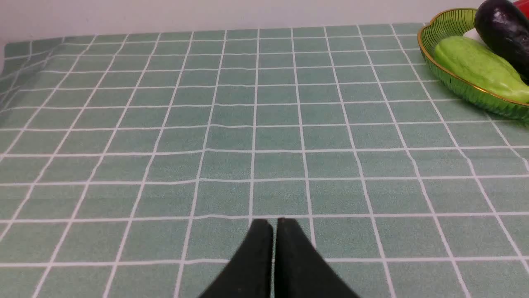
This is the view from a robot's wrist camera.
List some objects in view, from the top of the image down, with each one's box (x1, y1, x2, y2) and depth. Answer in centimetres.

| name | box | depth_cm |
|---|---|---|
| purple eggplant | [474, 0, 529, 79] | 37.4 |
| green basket | [418, 8, 529, 123] | 47.8 |
| green vegetable | [434, 36, 529, 103] | 38.6 |

